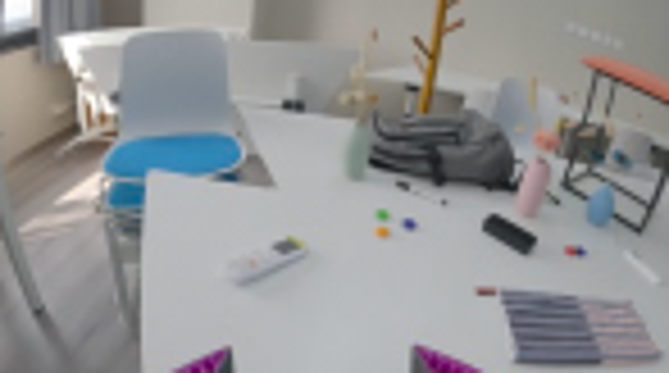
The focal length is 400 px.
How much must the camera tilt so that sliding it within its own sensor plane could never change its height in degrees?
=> 64 degrees
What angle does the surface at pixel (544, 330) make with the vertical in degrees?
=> 89 degrees
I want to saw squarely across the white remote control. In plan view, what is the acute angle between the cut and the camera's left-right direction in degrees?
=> 43 degrees
